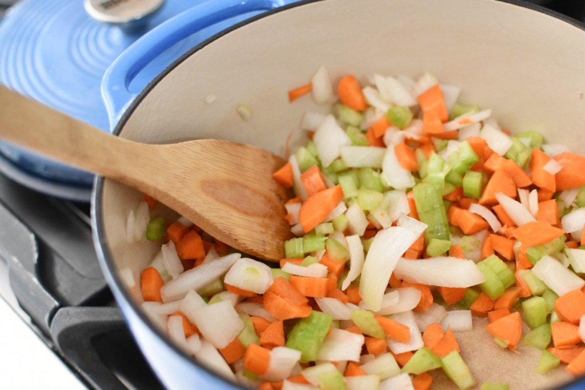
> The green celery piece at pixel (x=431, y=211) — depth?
It's 43.8 cm away.
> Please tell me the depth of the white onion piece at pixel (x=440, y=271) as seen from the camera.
It's roughly 41.6 cm from the lens.
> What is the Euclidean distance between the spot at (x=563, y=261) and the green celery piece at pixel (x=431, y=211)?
Looks like 6.9 cm.
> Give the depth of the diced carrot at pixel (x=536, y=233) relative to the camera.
Maybe 42.1 cm.
